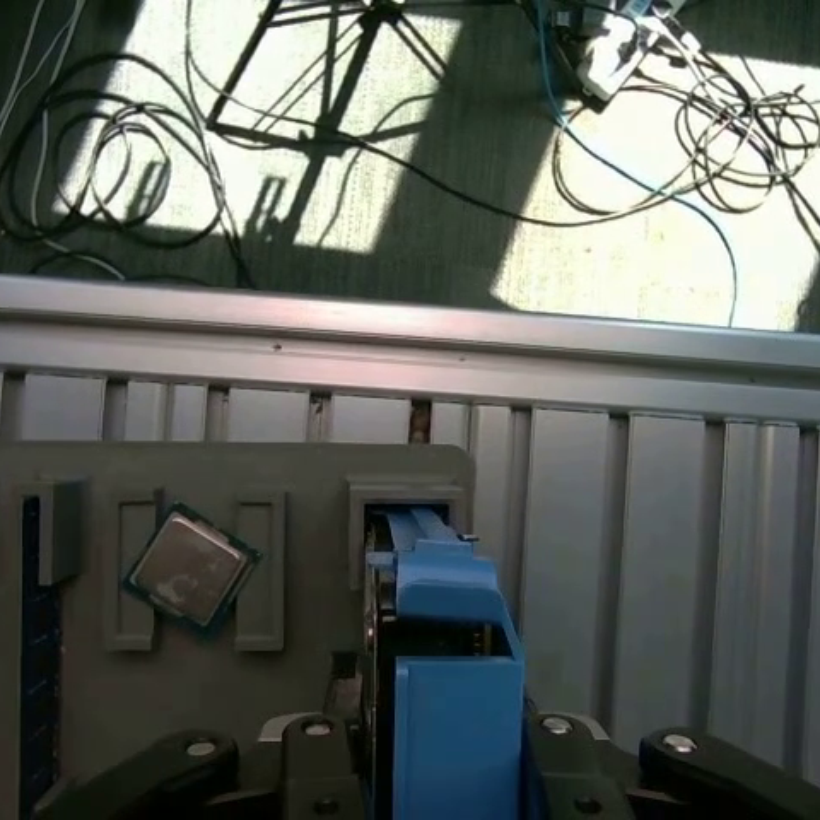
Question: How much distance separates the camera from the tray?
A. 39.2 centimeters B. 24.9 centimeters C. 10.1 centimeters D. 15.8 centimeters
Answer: B

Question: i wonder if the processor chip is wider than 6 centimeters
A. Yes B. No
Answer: B

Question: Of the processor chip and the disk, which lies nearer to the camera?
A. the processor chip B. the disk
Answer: B

